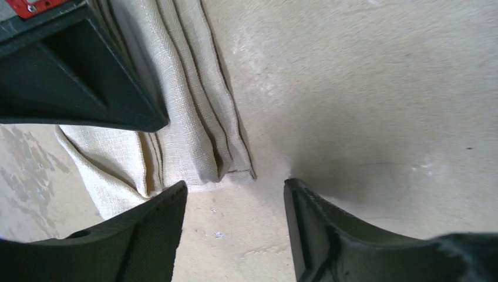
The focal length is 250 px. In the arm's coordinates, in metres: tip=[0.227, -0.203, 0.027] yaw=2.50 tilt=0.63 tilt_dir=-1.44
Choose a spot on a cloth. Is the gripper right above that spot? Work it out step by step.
Cloth: pixel (132, 164)
Where the gripper would land: (251, 174)
Offset right in the picture ≈ -0.085 m
Offset up in the picture ≈ -0.003 m
Picture right, in the arm's axes = (cos(yaw), sin(yaw)) = (cos(2.50), sin(2.50)) = (-0.801, 0.598)
Picture up, in the arm's axes = (-sin(yaw), cos(yaw)) = (-0.598, -0.801)
Move = offset right * picture right + offset up * picture up = -0.085 * (-0.801, 0.598) + (-0.003) * (-0.598, -0.801) = (0.070, -0.048) m
New position = tip + move = (0.227, -0.203) + (0.070, -0.048) = (0.297, -0.251) m
Length of the move = sqrt(0.070^2 + (-0.048)^2) = 0.085 m
Lined up (within 0.02 m)? 0.085 >= 0.02, so no
